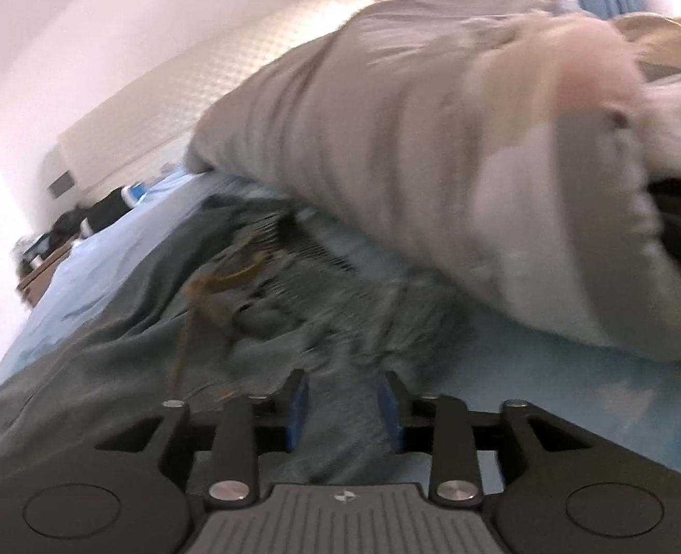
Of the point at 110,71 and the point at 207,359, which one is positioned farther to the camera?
the point at 110,71

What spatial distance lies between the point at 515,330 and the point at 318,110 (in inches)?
9.56

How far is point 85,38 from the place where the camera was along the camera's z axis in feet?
4.354

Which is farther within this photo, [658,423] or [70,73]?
[70,73]

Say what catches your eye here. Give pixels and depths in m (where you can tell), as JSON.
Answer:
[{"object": "slate-blue garment", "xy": [151, 308], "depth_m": 0.379}, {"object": "pale blue bed sheet", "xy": [609, 402], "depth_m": 0.147}, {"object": "grey duvet", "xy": [427, 151]}]

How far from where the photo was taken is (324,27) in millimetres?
1525

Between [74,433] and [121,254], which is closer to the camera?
[74,433]

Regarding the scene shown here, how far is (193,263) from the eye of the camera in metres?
0.400

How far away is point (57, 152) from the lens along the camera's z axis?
153.8 cm

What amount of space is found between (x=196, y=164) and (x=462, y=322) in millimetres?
1056

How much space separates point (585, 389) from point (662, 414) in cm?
4.4

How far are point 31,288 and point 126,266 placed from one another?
1190mm

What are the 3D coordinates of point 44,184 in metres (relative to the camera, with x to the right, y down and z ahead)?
(-1.565, -0.498, 1.584)

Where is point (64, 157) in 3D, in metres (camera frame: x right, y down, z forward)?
(-1.355, -0.597, 1.502)

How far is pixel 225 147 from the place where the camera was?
0.731 metres

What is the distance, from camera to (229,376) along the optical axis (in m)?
0.268

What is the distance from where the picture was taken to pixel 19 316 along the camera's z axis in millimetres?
1350

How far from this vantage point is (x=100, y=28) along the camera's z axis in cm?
132.8
